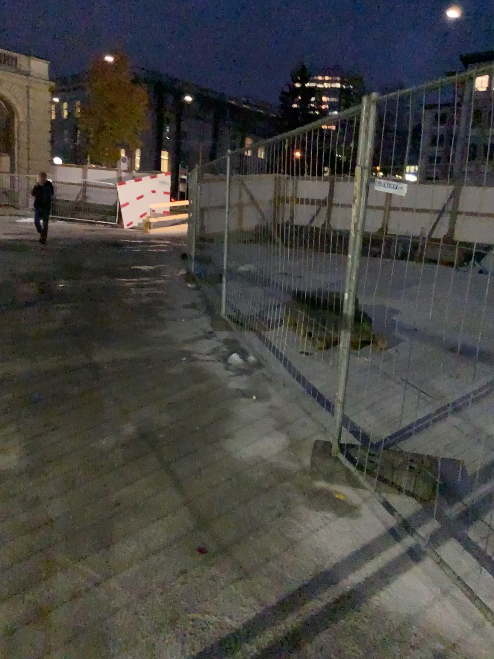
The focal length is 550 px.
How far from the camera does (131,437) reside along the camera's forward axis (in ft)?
11.0

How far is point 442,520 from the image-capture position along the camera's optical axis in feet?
8.49

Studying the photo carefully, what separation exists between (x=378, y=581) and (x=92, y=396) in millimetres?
2459

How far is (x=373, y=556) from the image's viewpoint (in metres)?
2.35

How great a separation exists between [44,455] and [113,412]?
69cm

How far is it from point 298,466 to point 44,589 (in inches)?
59.3

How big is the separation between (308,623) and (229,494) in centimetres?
89

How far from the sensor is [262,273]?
4.82 metres

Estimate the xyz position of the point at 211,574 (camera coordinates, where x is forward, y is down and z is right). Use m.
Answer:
(2.20, 1.01, -0.14)

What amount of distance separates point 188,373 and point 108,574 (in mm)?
2442

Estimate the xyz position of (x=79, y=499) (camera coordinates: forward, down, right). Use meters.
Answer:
(2.65, 0.86, -0.81)

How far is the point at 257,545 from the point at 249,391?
1.89 metres

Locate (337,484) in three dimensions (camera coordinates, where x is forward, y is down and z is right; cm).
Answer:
(292, 86, 49)

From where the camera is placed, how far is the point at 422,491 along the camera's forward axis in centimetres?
280

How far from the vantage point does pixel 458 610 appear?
6.74ft

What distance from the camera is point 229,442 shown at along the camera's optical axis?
3357 mm

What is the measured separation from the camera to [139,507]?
262 centimetres

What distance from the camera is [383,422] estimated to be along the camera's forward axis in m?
3.76
